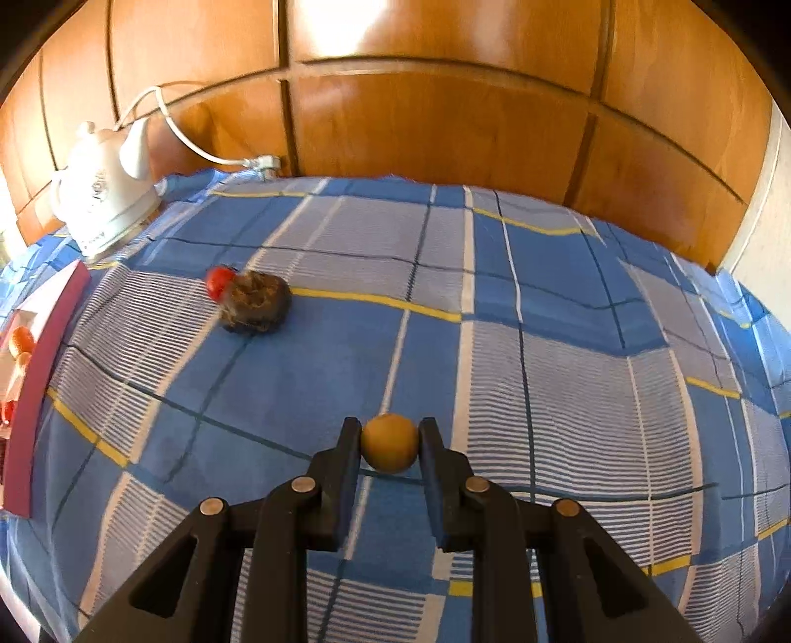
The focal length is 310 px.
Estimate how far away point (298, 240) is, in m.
0.249
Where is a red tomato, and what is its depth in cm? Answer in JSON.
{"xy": [218, 275], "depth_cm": 18.9}
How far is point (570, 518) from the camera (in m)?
0.060
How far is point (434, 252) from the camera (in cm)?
23.9
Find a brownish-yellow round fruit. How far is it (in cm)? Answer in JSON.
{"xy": [388, 440], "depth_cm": 10.9}
